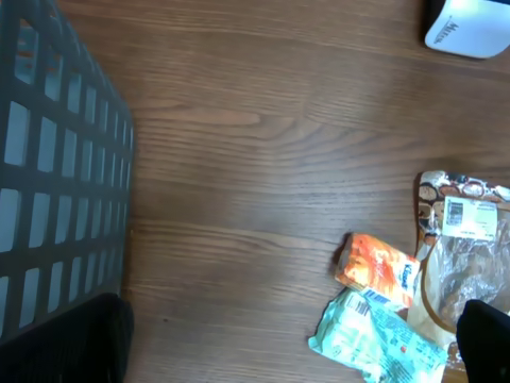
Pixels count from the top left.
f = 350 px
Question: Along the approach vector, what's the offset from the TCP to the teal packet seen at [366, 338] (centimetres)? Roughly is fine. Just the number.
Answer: 17

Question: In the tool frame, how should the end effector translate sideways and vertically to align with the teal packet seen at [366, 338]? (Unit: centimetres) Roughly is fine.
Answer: right 7 / down 20

